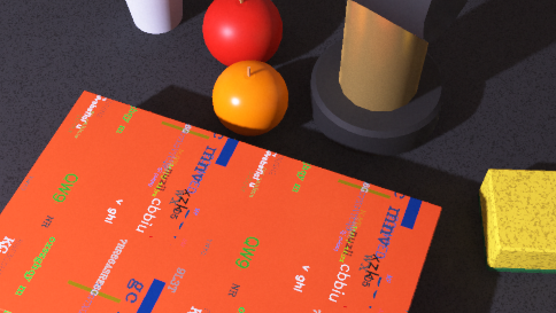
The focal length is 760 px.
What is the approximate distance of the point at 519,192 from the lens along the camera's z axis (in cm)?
58.8

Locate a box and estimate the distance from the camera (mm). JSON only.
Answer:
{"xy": [208, 273], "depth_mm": 530}

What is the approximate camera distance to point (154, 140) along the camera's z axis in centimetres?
59.4

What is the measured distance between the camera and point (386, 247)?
54.2 centimetres

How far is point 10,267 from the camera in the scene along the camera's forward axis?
20.98 inches

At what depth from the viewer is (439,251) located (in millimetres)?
603

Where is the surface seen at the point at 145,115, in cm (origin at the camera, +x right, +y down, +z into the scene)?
(-10.6, -3.3, 60.8)

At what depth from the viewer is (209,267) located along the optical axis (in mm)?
533

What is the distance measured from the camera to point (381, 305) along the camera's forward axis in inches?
20.34

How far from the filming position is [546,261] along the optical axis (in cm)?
57.4

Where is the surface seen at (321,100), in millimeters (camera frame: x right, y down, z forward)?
(37, -47, 644)
